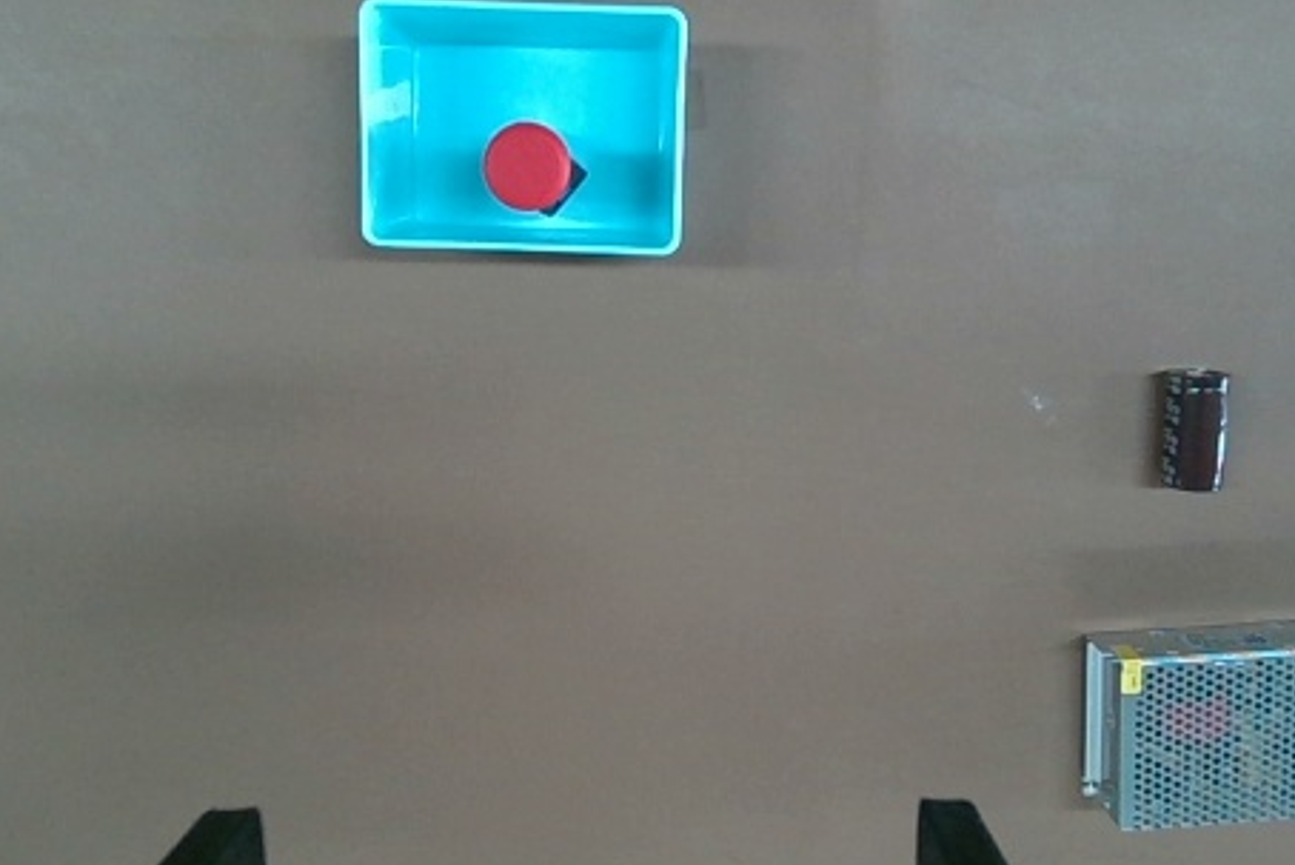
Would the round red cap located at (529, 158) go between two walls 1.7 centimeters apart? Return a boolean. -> false
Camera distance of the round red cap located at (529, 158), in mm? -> roughly 485 millimeters
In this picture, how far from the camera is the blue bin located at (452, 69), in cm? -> roughly 55.4 centimeters
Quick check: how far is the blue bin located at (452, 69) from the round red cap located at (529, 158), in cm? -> roughly 10.3 centimeters
